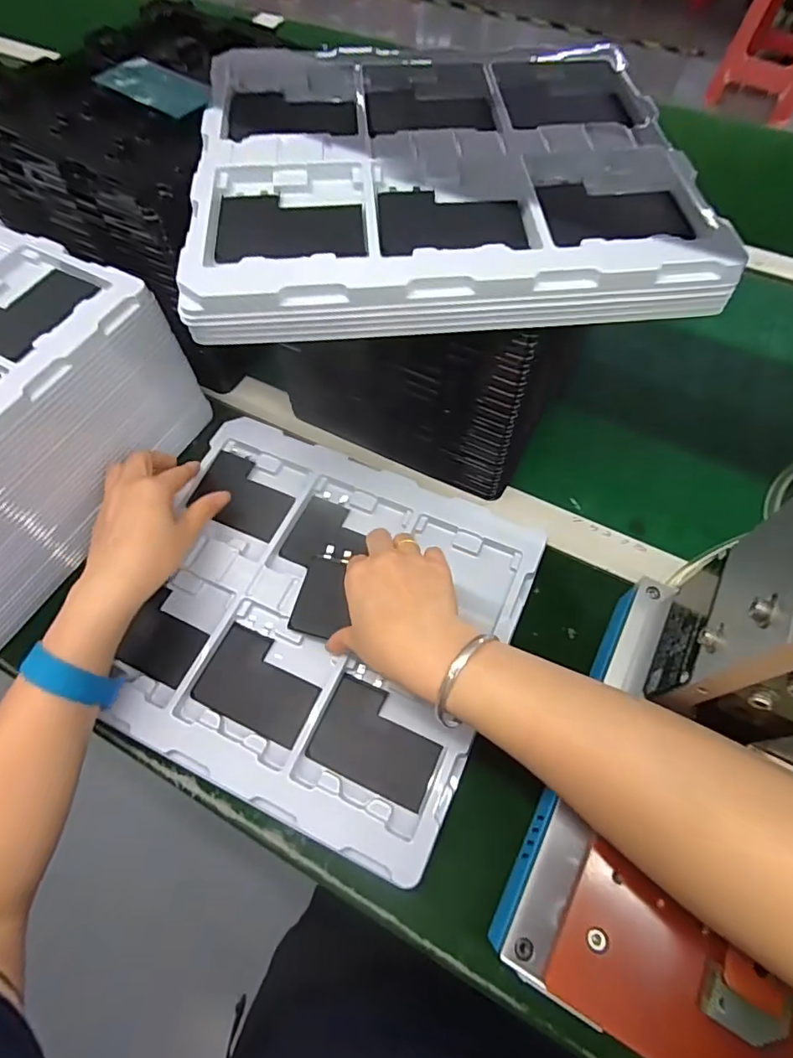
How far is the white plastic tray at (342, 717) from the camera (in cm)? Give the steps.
Edges: (393, 473), (255, 808)
Real size ≈ 29.1 cm
Apparent size = √((393 - 255)² + (808 - 473)²) = 362 px
Focal length ≈ 520 px
Depth = focal length × real size / apparent size = 520 × 29.1 / 362 = 41.8 cm
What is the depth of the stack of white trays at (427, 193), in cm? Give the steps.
Edges: (176, 268), (748, 257)
Real size ≈ 39.5 cm
Apparent size = √((748 - 176)² + (268 - 257)²) = 572 px
Depth = focal length × real size / apparent size = 520 × 39.5 / 572 = 35.9 cm
